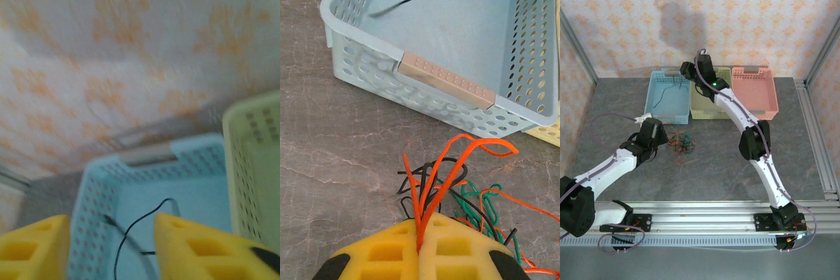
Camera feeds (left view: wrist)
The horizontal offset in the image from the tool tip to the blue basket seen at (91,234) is 28 millimetres to the left.
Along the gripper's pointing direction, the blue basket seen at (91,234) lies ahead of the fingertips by 166 millimetres.
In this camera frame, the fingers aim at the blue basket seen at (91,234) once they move down.
